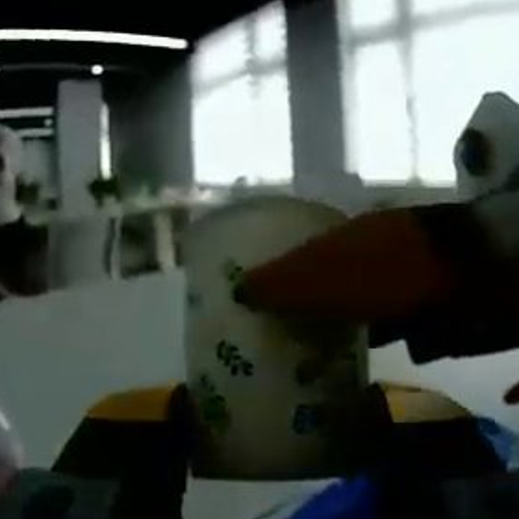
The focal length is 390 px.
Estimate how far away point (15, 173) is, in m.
2.193
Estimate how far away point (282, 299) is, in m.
0.093
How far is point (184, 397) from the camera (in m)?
0.105
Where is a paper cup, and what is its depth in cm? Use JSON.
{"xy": [277, 386], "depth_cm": 9.6}
